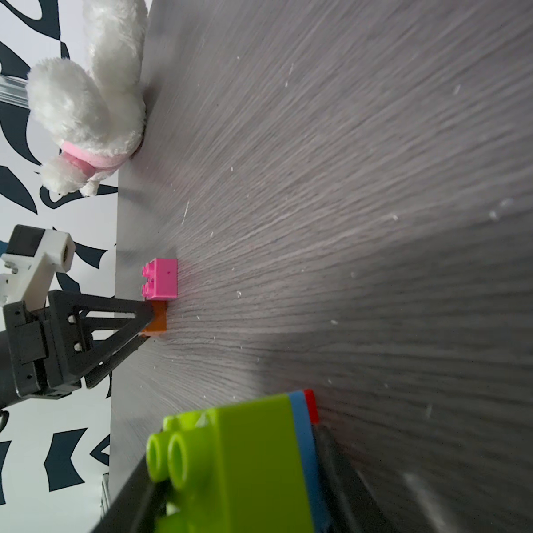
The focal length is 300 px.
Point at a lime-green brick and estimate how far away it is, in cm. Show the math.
Pixel: (205, 463)
Endpoints: (172, 486), (300, 462)
Span in pixels = √((300 − 172)² + (486 − 462)²) = 130 px
Real span ≈ 3.0 cm
Distance from the camera = focal length × real span / span in pixels = 300 × 3.0 / 130 = 6.9 cm
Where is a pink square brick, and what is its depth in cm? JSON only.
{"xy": [161, 271], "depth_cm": 25.1}
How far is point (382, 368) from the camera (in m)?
0.087
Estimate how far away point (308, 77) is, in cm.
12.2
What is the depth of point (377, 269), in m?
0.090
